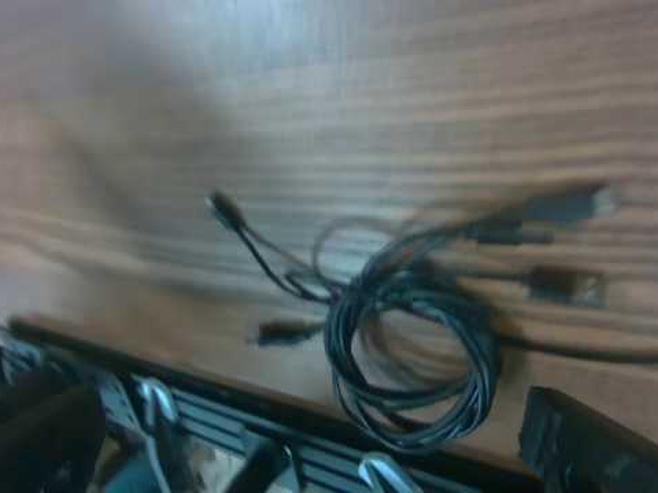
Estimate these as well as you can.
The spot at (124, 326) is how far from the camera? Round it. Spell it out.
fifteen inches
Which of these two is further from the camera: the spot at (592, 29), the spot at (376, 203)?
the spot at (376, 203)
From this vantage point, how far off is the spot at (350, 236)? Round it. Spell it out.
nine inches
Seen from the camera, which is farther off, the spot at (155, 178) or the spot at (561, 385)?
the spot at (155, 178)
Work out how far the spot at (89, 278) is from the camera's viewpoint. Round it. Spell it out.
fifteen inches
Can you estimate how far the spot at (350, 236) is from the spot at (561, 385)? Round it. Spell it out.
five inches
